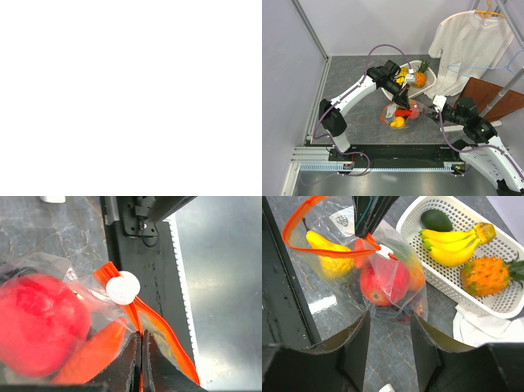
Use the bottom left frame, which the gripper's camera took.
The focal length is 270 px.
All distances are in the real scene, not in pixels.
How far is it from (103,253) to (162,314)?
13.9 cm

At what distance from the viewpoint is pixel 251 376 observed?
1.746ft

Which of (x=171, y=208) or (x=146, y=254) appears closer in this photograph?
(x=171, y=208)

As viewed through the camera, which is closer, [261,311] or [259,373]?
[259,373]

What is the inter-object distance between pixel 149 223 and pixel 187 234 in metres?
0.095

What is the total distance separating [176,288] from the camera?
1.558 feet

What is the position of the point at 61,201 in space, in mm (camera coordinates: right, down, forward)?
(-95, -127, 381)

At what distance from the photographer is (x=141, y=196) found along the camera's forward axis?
459mm

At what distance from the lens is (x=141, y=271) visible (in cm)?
44.6

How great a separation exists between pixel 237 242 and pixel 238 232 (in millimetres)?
27

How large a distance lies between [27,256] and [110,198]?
16.9 cm

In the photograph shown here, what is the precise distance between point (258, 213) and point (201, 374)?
17.13 inches

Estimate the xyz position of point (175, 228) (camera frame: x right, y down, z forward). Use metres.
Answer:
(0.085, -0.123, 0.506)

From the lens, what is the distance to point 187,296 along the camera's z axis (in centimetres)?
48.6

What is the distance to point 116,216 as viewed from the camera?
0.442 m

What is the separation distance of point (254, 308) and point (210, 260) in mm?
155

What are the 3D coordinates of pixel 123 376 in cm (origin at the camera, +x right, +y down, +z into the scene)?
(-0.2, 2.7, 8.6)

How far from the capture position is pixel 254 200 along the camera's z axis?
0.657 meters

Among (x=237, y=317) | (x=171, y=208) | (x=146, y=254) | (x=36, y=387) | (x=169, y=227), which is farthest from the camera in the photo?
(x=237, y=317)

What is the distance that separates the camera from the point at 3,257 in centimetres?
34.8

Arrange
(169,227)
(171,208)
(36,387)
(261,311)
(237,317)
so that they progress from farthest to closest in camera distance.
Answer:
(261,311) → (237,317) → (169,227) → (171,208) → (36,387)

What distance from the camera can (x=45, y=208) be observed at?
15.31 inches
